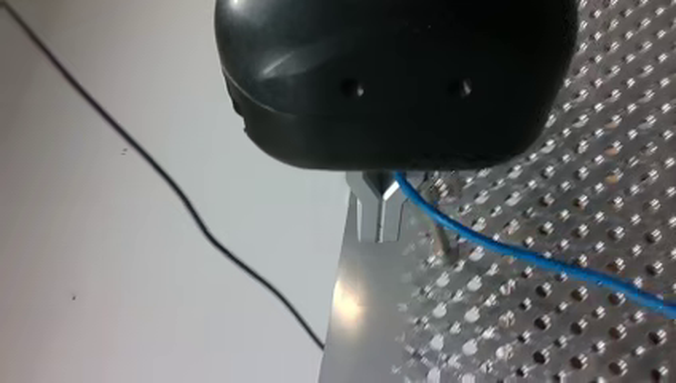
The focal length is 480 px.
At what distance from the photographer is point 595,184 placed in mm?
311

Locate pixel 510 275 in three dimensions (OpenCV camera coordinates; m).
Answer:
(0.105, 0.043, 0.305)

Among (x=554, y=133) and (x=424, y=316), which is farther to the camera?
(x=554, y=133)

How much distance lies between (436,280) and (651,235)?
0.432 feet

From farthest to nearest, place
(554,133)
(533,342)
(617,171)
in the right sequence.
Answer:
(554,133) > (617,171) > (533,342)

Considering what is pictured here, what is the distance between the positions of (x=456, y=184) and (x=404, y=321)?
0.330 feet

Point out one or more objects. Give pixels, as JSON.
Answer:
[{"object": "blue cable", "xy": [517, 252]}, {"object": "black wire", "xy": [188, 203]}]

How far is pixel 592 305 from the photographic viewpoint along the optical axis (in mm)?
287

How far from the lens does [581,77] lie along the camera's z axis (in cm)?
34.1

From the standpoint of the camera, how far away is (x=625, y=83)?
1.086 ft

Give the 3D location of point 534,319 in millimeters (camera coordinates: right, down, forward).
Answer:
(115, 68, 293)

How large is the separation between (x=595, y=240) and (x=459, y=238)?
0.081 m

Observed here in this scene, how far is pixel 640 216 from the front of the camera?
0.976ft

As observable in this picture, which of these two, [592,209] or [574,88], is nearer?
[592,209]

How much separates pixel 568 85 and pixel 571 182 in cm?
7.5

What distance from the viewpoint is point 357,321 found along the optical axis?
321mm

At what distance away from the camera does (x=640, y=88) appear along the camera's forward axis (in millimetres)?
327

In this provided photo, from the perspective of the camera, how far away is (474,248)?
1.045ft
